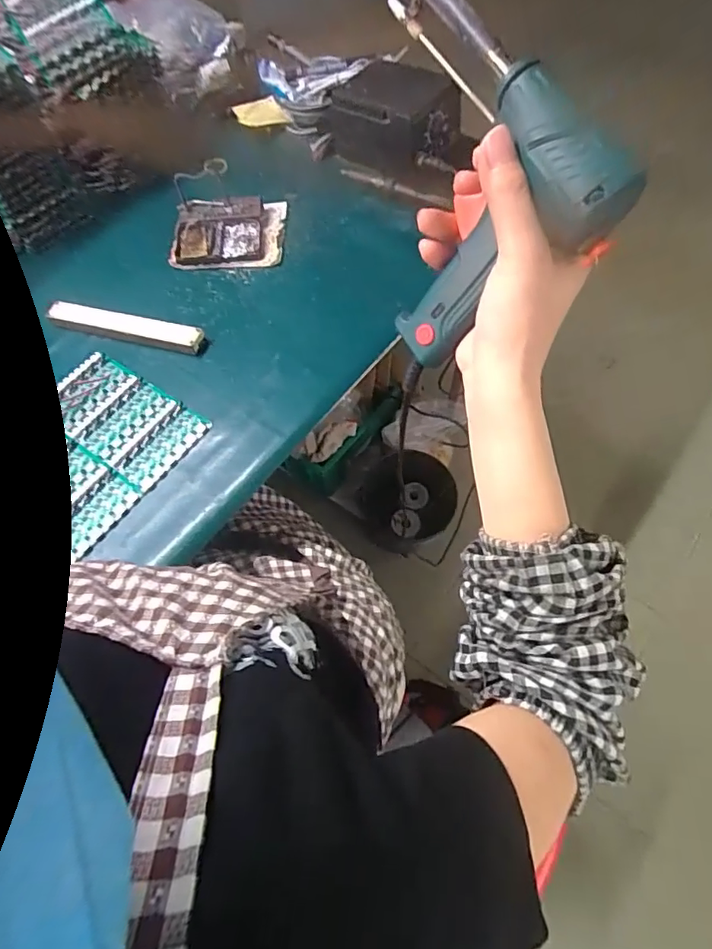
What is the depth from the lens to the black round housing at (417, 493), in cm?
119.7
